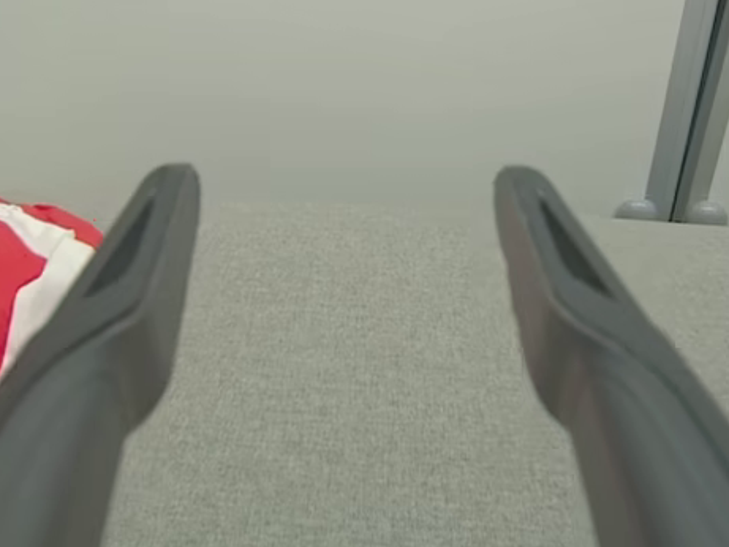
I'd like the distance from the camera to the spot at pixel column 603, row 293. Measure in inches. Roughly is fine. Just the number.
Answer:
3
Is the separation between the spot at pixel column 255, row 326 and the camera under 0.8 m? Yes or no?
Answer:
yes
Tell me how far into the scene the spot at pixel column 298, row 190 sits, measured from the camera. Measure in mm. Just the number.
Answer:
801
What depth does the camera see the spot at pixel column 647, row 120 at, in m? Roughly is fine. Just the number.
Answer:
0.73
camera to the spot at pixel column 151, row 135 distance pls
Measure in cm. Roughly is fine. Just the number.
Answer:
78
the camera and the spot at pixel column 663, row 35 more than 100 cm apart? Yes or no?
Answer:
no
